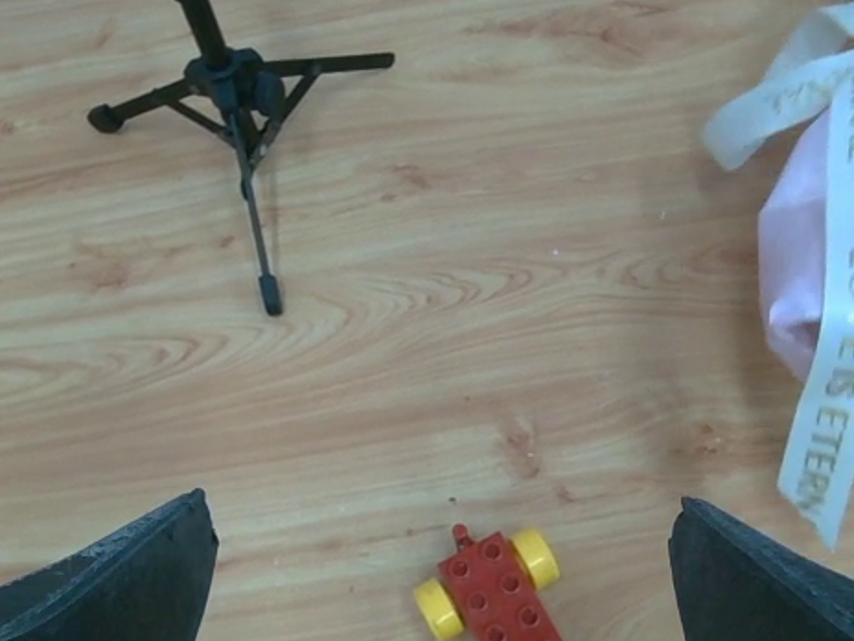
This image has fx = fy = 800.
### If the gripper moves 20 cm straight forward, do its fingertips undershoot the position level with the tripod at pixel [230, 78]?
Yes

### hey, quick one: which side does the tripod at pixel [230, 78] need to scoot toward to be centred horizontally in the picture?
Right

